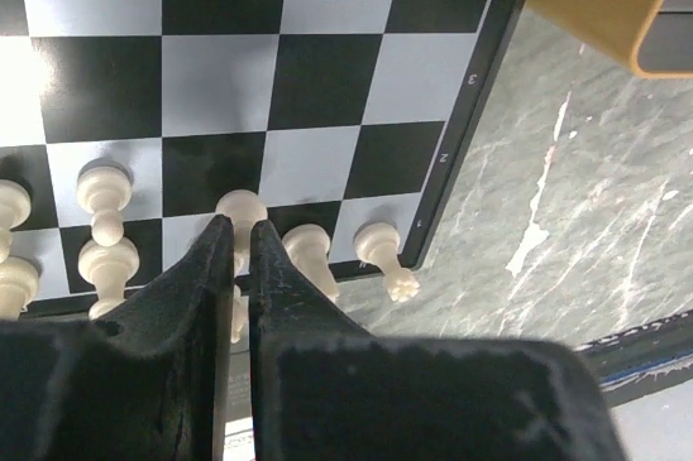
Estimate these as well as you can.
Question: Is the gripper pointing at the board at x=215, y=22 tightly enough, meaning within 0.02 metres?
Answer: no

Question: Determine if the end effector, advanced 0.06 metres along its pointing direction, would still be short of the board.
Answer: no

